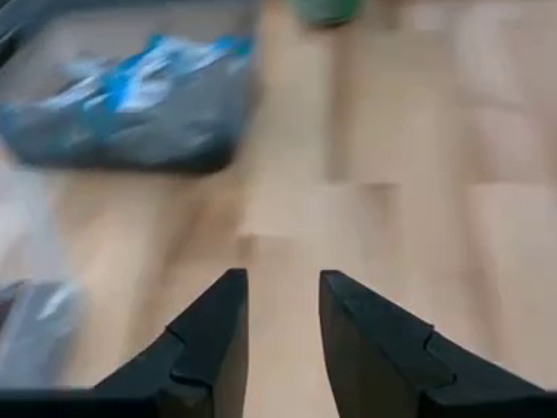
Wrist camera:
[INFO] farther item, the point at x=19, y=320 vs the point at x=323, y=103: point at x=323, y=103
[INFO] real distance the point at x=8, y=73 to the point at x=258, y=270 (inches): 10
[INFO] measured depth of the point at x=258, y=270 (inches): 10
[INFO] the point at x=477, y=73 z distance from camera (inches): 14
